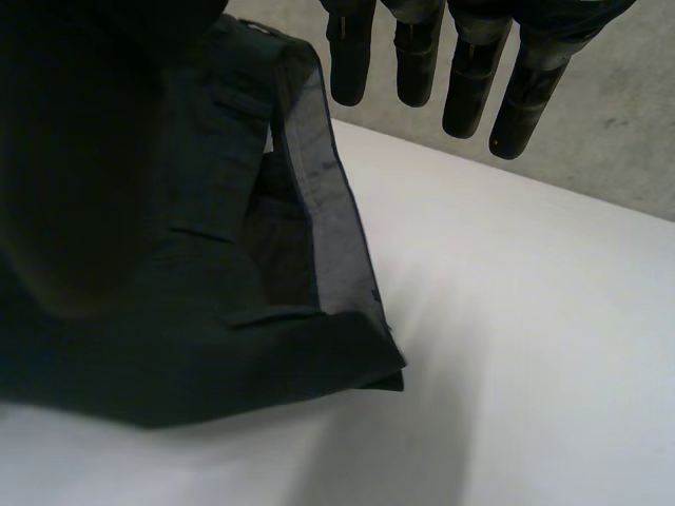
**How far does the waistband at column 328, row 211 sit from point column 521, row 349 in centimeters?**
It's about 17.9 cm.

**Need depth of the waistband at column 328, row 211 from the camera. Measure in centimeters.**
It's 34.4 cm away.

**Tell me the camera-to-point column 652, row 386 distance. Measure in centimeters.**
The camera is 29.0 cm from point column 652, row 386.

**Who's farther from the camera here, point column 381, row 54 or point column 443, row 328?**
I'd go with point column 381, row 54.

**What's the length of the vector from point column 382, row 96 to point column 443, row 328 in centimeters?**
Somewhere around 50.8 cm.

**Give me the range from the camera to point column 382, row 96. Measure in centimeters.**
I'd say 69.5 cm.

